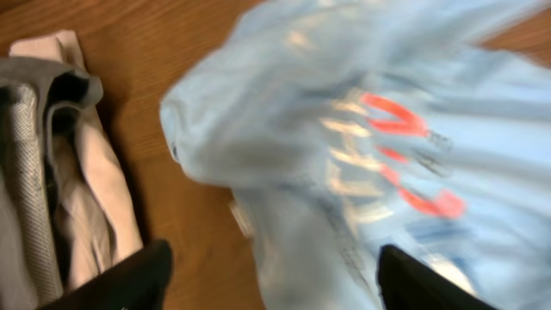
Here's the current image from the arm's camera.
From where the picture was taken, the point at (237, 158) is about 239 millimetres away.
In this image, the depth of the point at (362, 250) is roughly 229 millimetres.
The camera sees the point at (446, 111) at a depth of 210 millimetres.
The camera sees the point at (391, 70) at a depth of 214 millimetres.
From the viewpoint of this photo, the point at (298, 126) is 229 millimetres away.
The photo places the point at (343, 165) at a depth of 226 millimetres.
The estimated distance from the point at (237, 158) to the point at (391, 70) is 142 millimetres.
